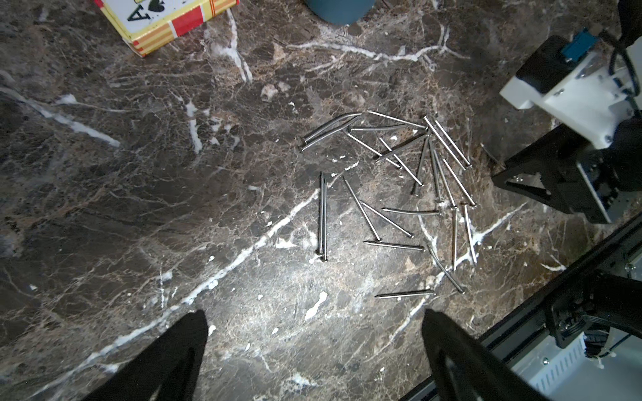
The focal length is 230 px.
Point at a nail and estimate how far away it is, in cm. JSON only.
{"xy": [353, 194], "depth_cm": 22.8}
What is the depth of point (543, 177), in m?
0.225
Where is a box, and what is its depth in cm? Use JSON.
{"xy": [150, 22], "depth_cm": 15.9}
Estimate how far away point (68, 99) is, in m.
0.161
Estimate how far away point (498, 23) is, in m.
0.291
